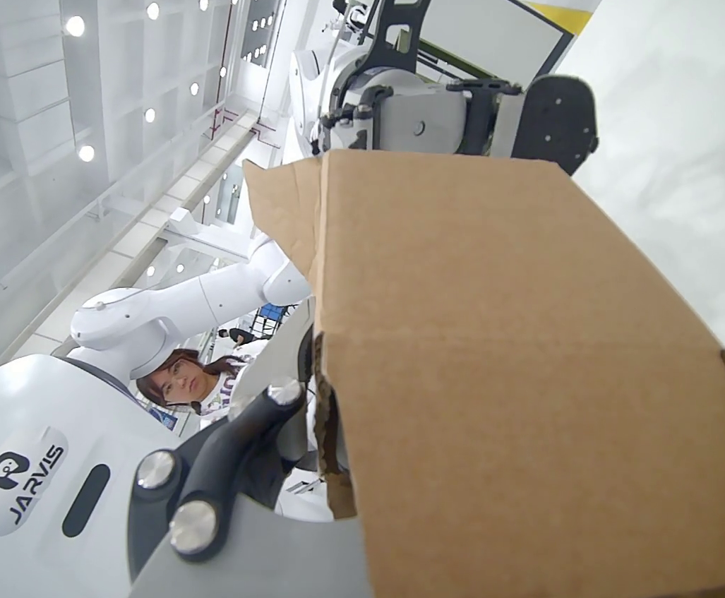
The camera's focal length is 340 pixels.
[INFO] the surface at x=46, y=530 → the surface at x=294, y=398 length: 0.385 m
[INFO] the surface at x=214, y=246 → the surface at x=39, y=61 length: 3.139 m
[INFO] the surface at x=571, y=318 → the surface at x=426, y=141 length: 0.174 m
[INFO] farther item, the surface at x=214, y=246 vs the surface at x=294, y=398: the surface at x=214, y=246
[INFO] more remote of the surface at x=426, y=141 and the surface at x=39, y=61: the surface at x=39, y=61
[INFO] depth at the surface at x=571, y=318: 0.063 m
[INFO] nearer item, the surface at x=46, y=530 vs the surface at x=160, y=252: the surface at x=46, y=530
